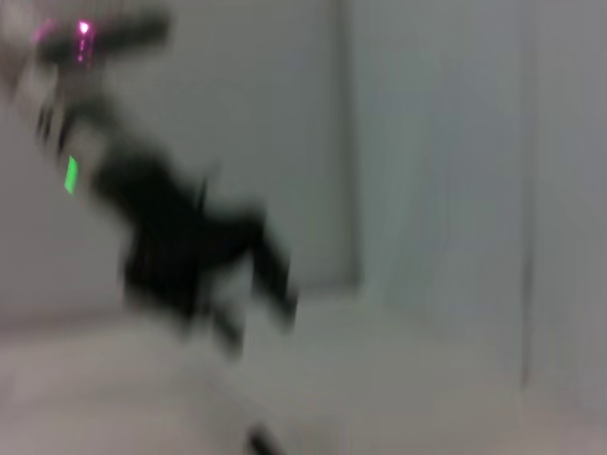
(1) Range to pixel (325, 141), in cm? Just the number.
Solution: 98.5
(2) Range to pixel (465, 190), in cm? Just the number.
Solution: 71.6
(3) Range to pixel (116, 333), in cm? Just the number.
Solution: 78.5
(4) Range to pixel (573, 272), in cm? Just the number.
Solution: 56.9
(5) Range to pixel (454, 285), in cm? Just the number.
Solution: 76.6
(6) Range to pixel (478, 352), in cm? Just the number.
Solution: 71.9
